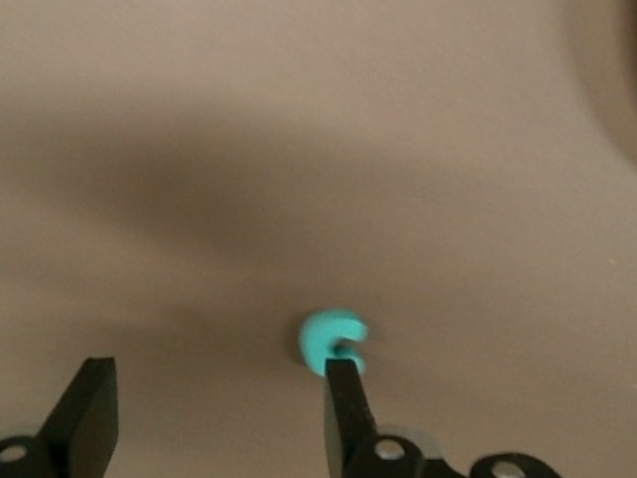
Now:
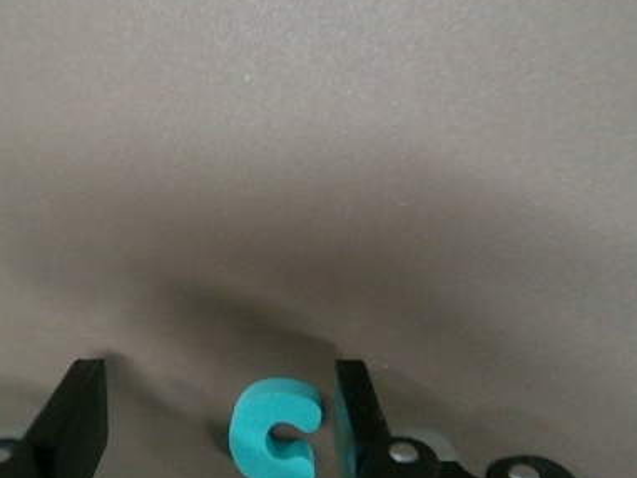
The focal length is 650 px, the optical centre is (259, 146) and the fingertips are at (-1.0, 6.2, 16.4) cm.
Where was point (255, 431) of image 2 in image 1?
[321, 345]
